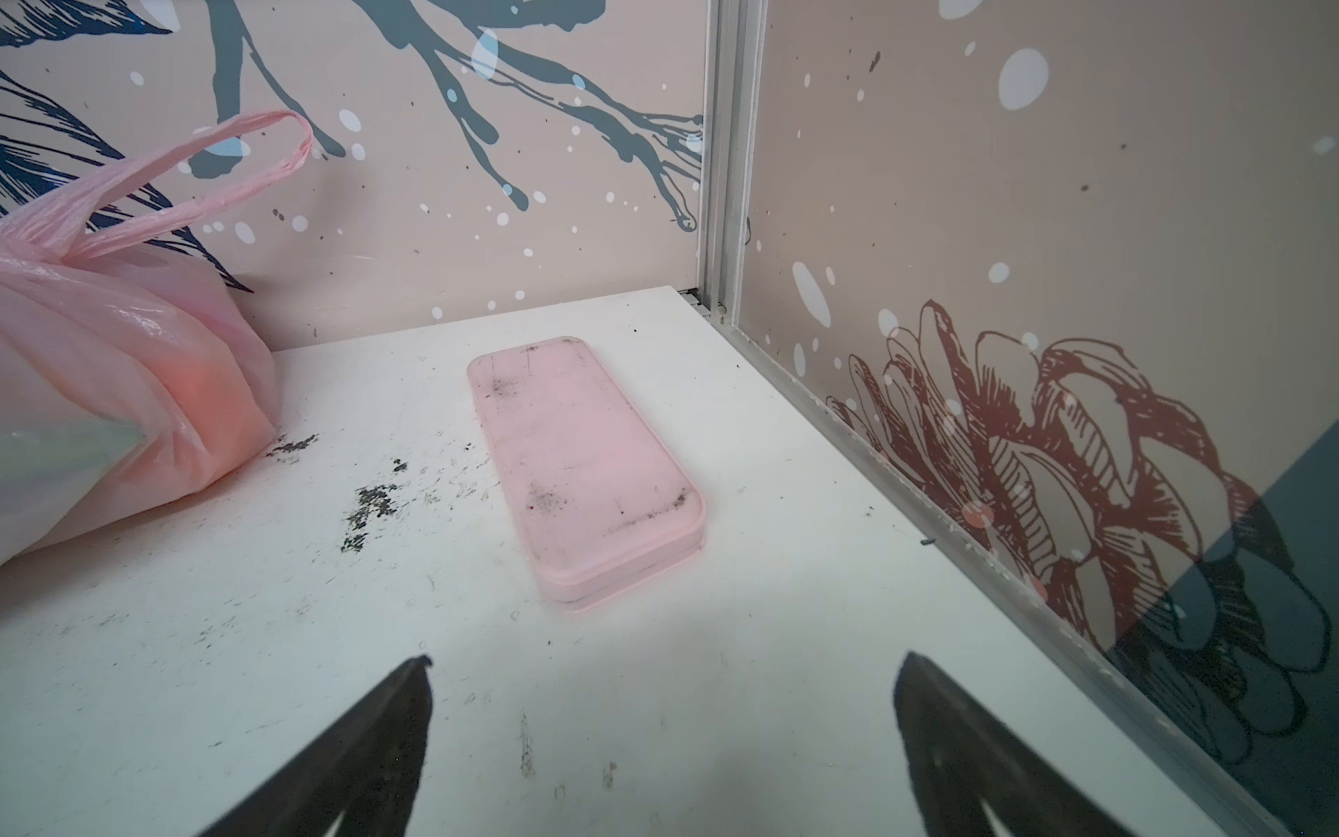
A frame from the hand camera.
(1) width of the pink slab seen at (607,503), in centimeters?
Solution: About 8.6 centimeters, judging by the image.
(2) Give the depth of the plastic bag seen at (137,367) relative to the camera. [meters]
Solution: Approximately 0.231 meters.
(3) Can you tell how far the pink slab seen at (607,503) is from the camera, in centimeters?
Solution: 23.2 centimeters, roughly.
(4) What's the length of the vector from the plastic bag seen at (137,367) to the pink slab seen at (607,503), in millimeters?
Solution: Just about 240 millimeters.
